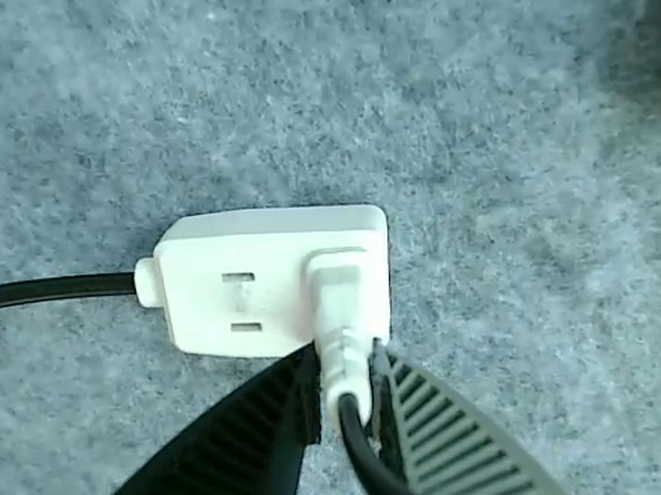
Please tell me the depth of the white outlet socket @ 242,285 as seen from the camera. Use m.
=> Roughly 0.137m
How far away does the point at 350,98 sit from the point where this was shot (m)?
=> Roughly 0.129m
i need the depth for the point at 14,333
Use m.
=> Roughly 0.164m
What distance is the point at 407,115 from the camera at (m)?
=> Roughly 0.129m
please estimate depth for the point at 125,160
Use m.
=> Roughly 0.142m
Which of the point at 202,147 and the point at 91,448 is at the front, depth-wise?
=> The point at 202,147
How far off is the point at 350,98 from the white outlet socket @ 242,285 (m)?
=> Roughly 0.045m
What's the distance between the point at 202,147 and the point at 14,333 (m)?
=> Roughly 0.072m
